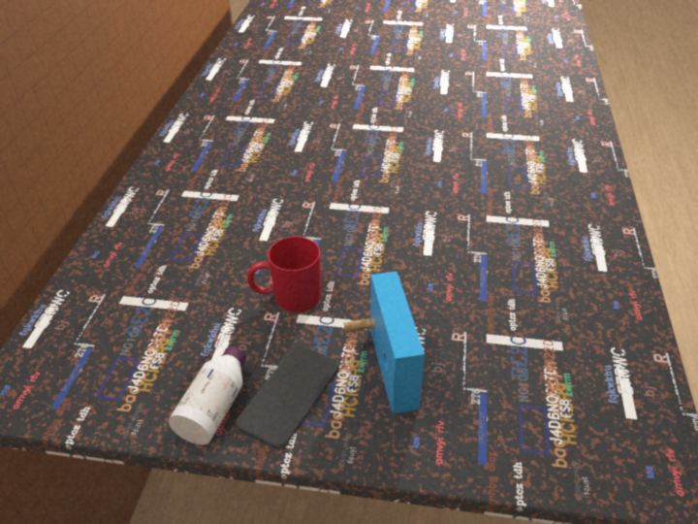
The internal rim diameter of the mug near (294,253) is 7 cm.
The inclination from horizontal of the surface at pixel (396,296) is 0°.
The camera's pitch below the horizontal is 42°.
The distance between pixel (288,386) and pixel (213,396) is 10 cm.
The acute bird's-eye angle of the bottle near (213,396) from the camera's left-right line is 71°.
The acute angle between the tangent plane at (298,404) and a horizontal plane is 0°.
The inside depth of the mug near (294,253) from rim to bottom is 8 cm.
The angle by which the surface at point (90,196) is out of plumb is 0°.
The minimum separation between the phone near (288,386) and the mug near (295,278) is 7 cm.
